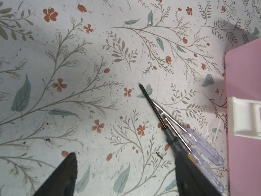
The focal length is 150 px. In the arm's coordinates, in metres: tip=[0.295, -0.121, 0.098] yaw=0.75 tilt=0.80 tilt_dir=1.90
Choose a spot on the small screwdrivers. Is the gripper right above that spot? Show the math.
Small screwdrivers: at (156, 110)
Going straight down, the gripper lands at: (95, 141)
Gap right in the picture ≈ 0.081 m
Gap up in the picture ≈ 0.033 m
Picture right, in the arm's axes = (cos(yaw), sin(yaw)) = (cos(0.75), sin(0.75)) = (0.732, 0.682)
Picture up, in the arm's axes = (-sin(yaw), cos(yaw)) = (-0.682, 0.732)
Move = gap right × picture right + gap up × picture up = 0.081 × (0.732, 0.682) + 0.033 × (-0.682, 0.732) = (0.037, 0.079) m
Goal = tip + move = (0.295, -0.121) + (0.037, 0.079) = (0.332, -0.042) m
Distance to move = √(0.037² + 0.079²) = 0.087 m
Lined up (within 0.02 m)? 0.087 ≥ 0.02, so no
